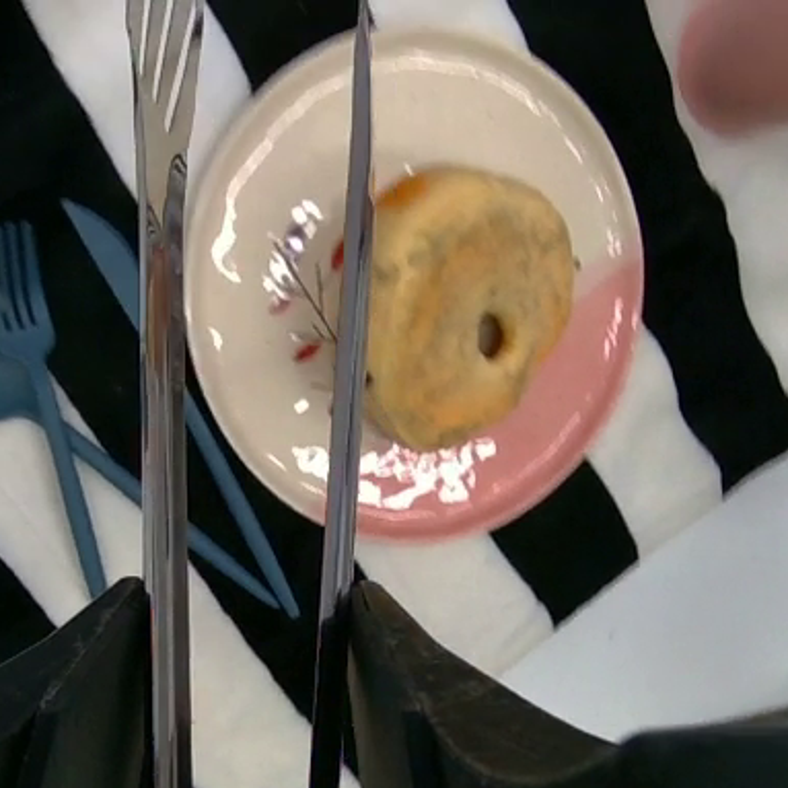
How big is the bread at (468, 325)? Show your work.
True span ≈ 10.3 cm
Edge pixels: (461, 442), (479, 171)
Span in pixels = √((479 - 461)² + (442 - 171)²) = 272 px
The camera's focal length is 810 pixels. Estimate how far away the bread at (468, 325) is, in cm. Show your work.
Depth = focal length · true span / span in pixels = 810 · 10.3 / 272 = 30.7 cm
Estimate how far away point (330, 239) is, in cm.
32.6
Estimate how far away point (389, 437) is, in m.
0.33
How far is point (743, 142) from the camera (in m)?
0.38
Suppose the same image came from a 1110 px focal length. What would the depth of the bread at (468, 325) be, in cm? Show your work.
Depth = focal length · true span / span in pixels = 1110 · 10.3 / 272 = 42.0 cm
